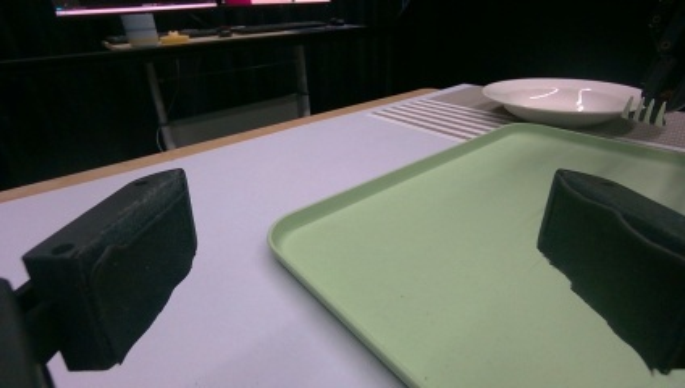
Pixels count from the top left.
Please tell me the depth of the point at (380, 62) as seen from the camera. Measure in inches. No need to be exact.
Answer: Roughly 72 in.
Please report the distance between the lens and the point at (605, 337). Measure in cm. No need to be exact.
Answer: Roughly 18 cm.
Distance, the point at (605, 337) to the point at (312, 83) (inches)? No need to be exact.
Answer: Roughly 67 in.
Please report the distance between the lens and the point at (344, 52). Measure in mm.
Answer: Roughly 1741 mm.
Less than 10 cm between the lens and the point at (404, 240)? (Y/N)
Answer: N.
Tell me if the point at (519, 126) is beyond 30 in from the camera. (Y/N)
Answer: N.
